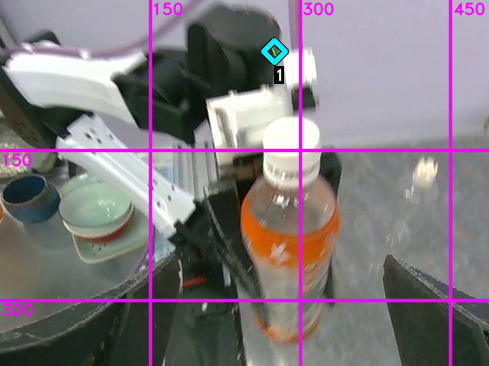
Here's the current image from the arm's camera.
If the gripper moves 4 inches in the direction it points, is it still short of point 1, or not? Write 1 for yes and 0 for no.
1
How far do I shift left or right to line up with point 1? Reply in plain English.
The TCP must translate sideways to align with point 1, by 0.2 inches to the left.
